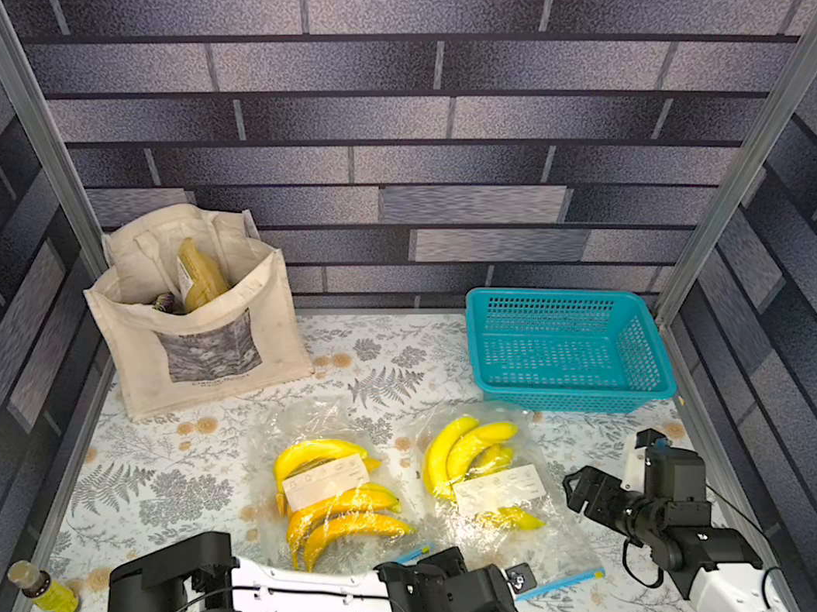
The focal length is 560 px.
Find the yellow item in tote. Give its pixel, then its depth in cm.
(210, 282), 95.2 cm
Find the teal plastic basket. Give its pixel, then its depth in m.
(534, 348), 1.173 m
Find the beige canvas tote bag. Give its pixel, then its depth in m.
(249, 337), 0.984 m
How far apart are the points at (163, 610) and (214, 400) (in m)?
0.649
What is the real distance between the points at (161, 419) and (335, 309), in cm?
44.5
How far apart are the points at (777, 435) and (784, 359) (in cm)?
12.8
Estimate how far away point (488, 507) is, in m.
0.886
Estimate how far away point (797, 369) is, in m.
0.883
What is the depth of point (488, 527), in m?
0.870
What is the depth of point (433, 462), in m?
0.932
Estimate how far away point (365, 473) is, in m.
0.915
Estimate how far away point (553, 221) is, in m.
1.111
